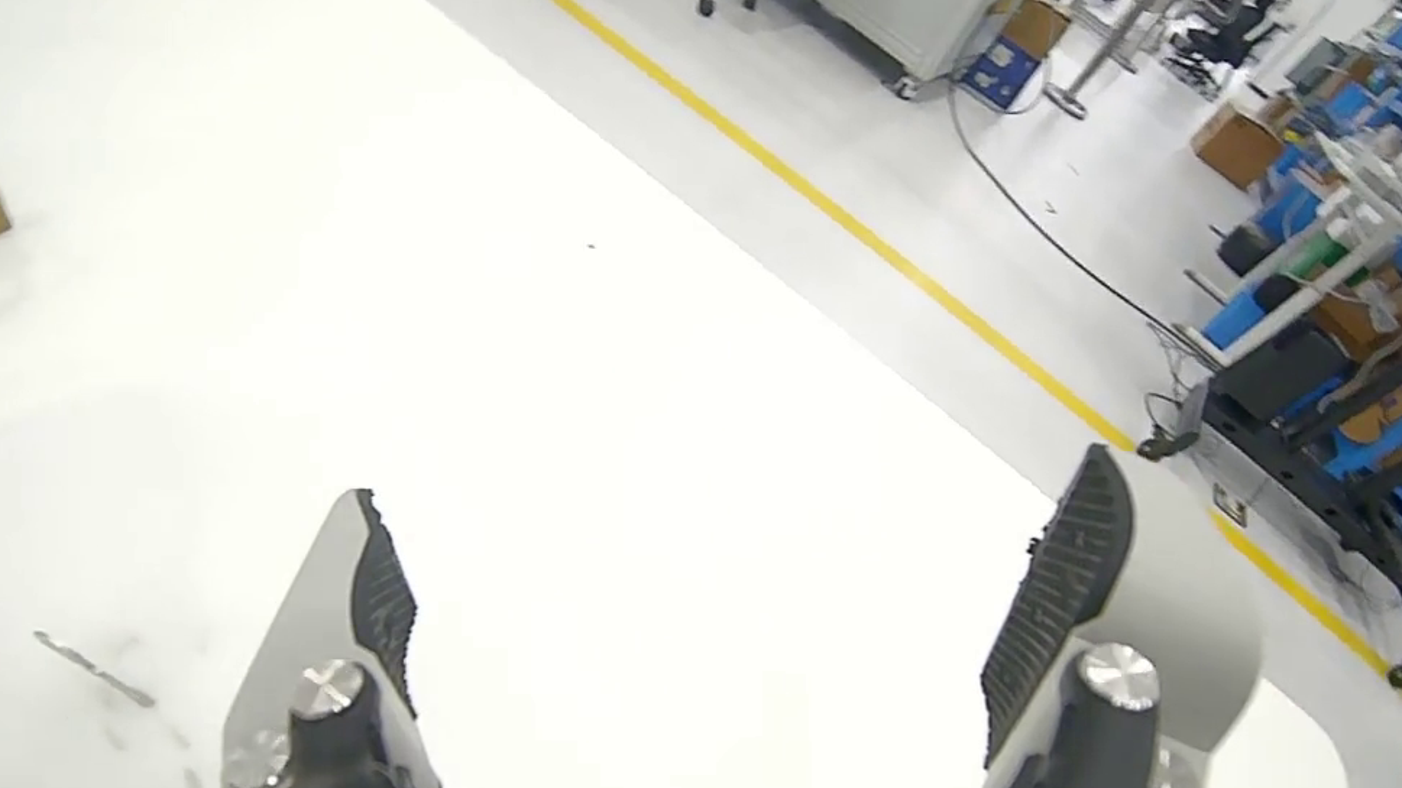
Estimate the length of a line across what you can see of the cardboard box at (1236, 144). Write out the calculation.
Real size ≈ 53.8 cm
Opposite edges: (1207, 121), (1267, 169)
Size in pixels = √((1267 - 1207)² + (169 - 121)²) = 77 px
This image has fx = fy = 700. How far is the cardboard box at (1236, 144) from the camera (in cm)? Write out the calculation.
Distance from the camera = focal length · real size / size in pixels = 700 · 53.8 / 77 = 489.1 cm
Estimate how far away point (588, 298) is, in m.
0.374
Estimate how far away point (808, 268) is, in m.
1.891
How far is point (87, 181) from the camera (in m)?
0.298
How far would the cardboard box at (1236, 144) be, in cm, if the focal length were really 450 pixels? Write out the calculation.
Distance from the camera = focal length · real size / size in pixels = 450 · 53.8 / 77 = 314.4 cm
